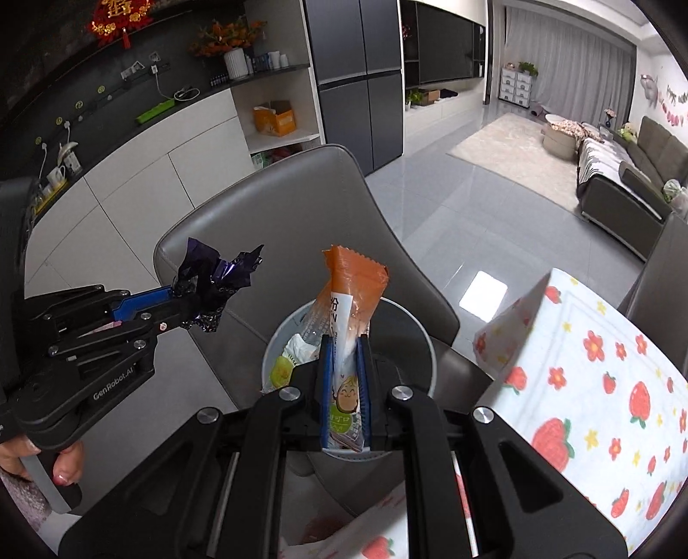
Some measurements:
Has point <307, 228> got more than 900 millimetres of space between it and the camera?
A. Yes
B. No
B. No
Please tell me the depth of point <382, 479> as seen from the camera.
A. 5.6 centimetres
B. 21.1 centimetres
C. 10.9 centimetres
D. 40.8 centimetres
D. 40.8 centimetres
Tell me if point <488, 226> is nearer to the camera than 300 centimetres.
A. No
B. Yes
B. Yes
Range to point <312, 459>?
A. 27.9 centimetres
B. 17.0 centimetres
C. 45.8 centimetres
C. 45.8 centimetres
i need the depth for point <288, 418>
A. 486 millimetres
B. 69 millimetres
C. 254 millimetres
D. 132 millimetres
B. 69 millimetres
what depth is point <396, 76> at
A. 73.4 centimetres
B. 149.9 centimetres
B. 149.9 centimetres
